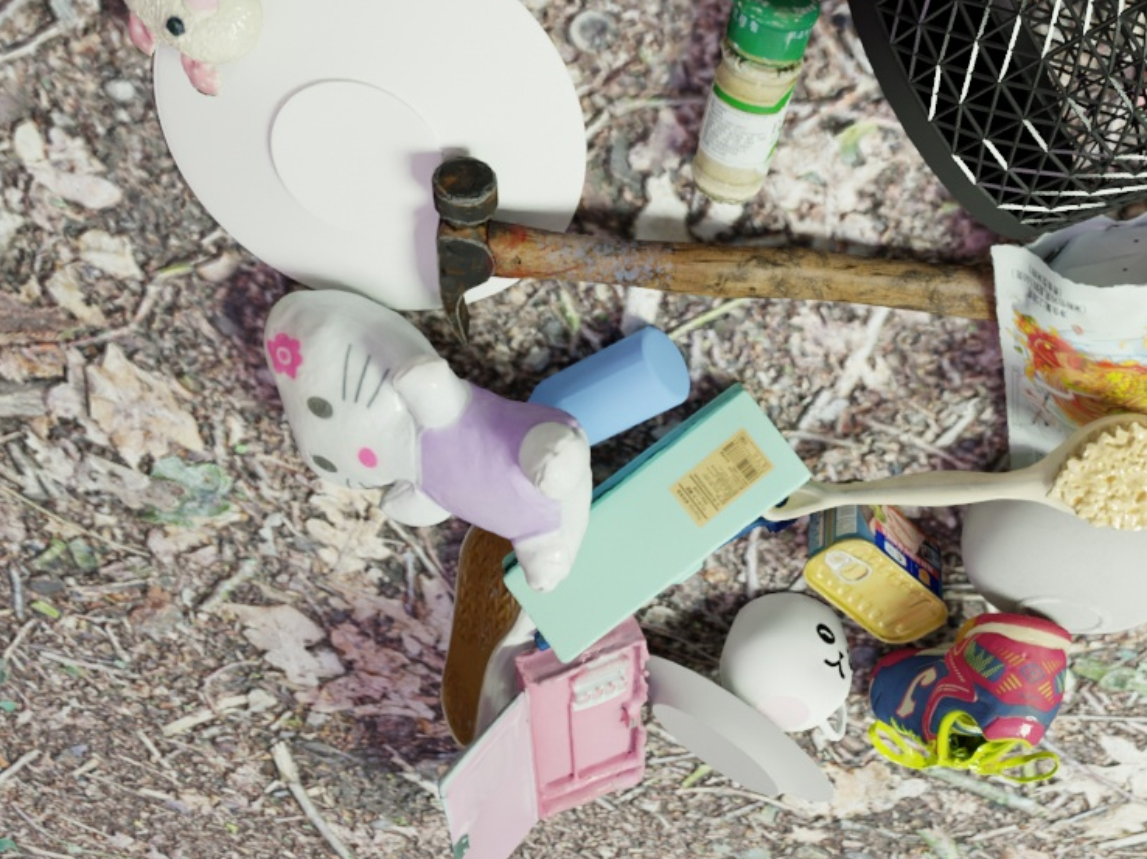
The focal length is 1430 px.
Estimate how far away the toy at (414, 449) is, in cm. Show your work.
Edges: (264, 338), (587, 525)
True size across the view ≈ 21.4 cm
Size in the image = √((587 − 264)² + (525 − 338)²) = 373 px
Depth = focal length × true size ÷ size in the image = 1430 × 21.4 ÷ 373 = 82.0 cm
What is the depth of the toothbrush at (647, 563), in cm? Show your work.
Edges: (544, 648), (786, 475)
True size across the view ≈ 19.1 cm
Size in the image = √((786 − 544)² + (648 − 475)²) = 297 px
Depth = focal length × true size ÷ size in the image = 1430 × 19.1 ÷ 297 = 92.0 cm
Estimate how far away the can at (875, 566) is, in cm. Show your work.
Edges: (802, 575), (942, 575)
True size across the view ≈ 8.9 cm
Size in the image = 942 − 802 = 140 px
Depth = focal length × true size ÷ size in the image = 1430 × 8.9 ÷ 140 = 90.9 cm
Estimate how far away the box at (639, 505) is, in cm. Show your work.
Edges: (530, 619), (776, 428)
True size across the view ≈ 18.5 cm
Size in the image = √((776 − 530)² + (619 − 428)²) = 311 px
Depth = focal length × true size ÷ size in the image = 1430 × 18.5 ÷ 311 = 85.1 cm
